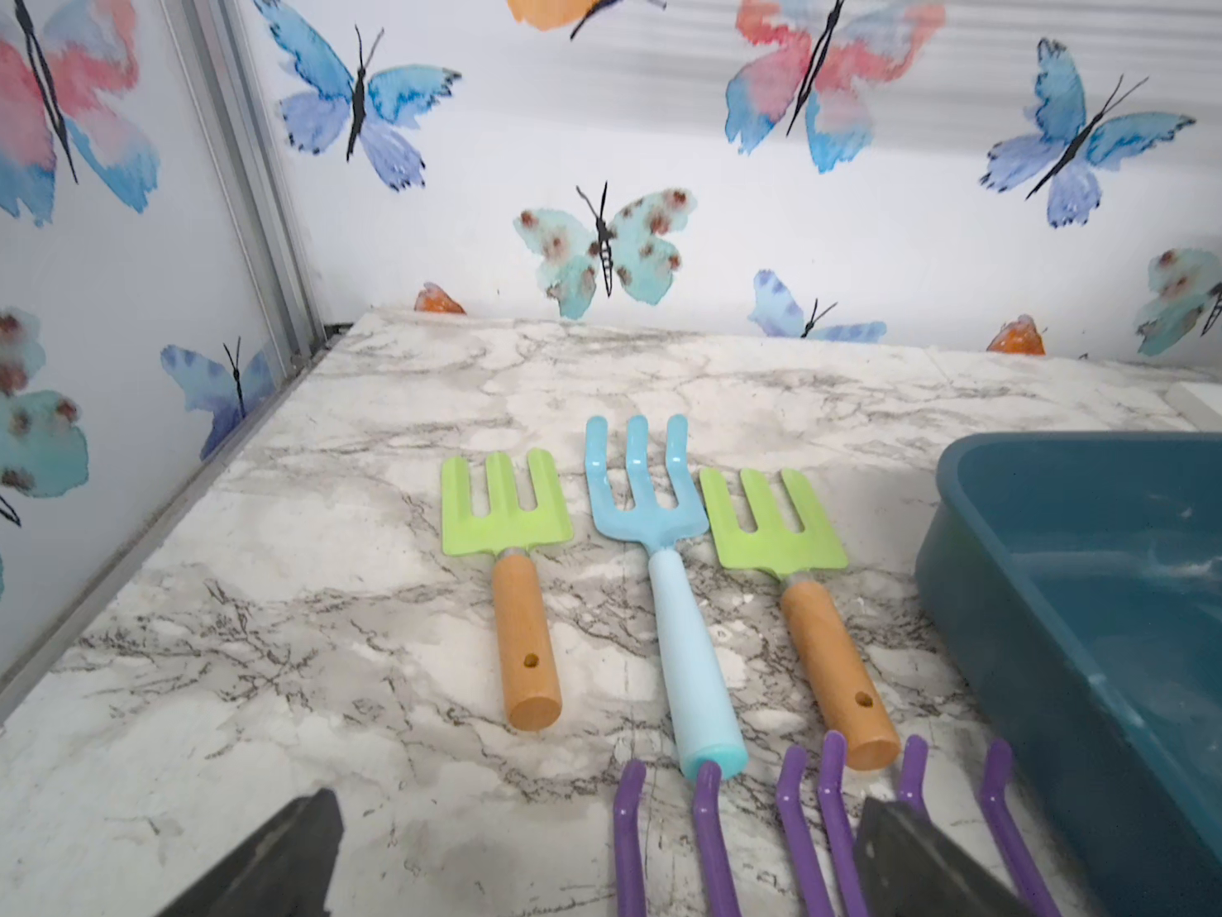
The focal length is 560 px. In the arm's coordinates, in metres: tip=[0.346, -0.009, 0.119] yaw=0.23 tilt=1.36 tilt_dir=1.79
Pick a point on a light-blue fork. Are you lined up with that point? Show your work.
Light-blue fork: at (650, 525)
Going straight down, the gripper lands: below the image
Error right in the image ≈ 0.035 m
Error up in the image ≈ 0.184 m
Image right, in the arm's axes = (cos(yaw), sin(yaw)) = (cos(0.23), sin(0.23)) = (0.974, 0.228)
Image up, in the arm's axes = (-sin(yaw), cos(yaw)) = (-0.228, 0.974)
Move = error right × image right + error up × image up = 0.035 × (0.974, 0.228) + 0.184 × (-0.228, 0.974) = (-0.008, 0.187) m
New position = tip + move = (0.346, -0.009) + (-0.008, 0.187) = (0.338, 0.178) m
Distance to move = √((-0.008)² + 0.187²) = 0.187 m
Lined up (within 0.02 m)? 0.187 ≥ 0.02, so no
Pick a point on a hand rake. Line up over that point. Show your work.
Hand rake: at (777, 549)
Going straight down, the gripper lands: below the image
Error right in the image ≈ 0.102 m
Error up in the image ≈ 0.172 m
Image right, in the arm's axes = (cos(yaw), sin(yaw)) = (cos(0.23), sin(0.23)) = (0.974, 0.228)
Image up, in the arm's axes = (-sin(yaw), cos(yaw)) = (-0.228, 0.974)
Move = error right × image right + error up × image up = 0.102 × (0.974, 0.228) + 0.172 × (-0.228, 0.974) = (0.060, 0.191) m
New position = tip + move = (0.346, -0.009) + (0.060, 0.191) = (0.406, 0.182) m
Distance to move = √(0.060² + 0.191²) = 0.200 m
Already lined up (within 0.02 m)? 0.200 ≥ 0.02, so no
